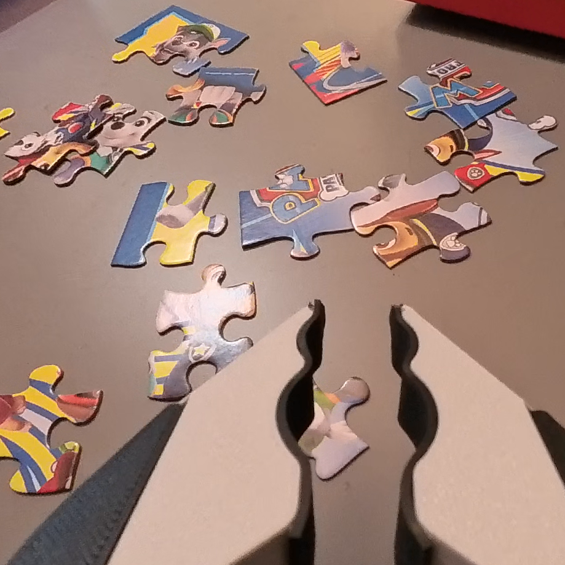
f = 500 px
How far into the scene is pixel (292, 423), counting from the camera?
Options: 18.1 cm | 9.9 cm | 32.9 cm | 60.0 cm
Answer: 9.9 cm
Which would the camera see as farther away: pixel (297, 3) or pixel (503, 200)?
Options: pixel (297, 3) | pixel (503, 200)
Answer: pixel (297, 3)
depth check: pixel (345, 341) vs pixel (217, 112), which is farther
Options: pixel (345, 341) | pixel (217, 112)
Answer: pixel (217, 112)
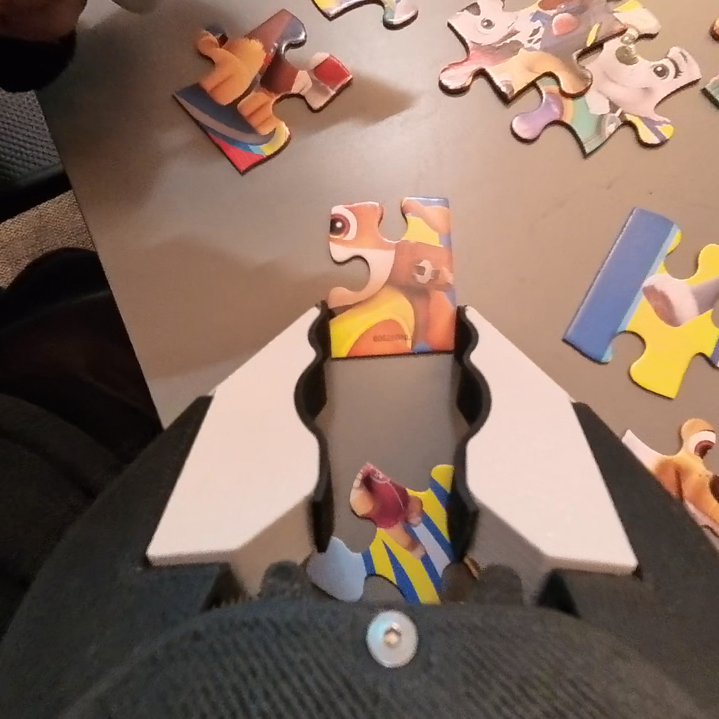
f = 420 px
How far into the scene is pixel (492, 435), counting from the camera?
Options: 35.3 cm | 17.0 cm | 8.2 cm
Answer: 8.2 cm
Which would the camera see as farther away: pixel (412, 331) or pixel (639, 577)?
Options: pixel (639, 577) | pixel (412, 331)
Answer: pixel (412, 331)
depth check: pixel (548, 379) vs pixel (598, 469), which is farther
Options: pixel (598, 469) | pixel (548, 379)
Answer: pixel (548, 379)
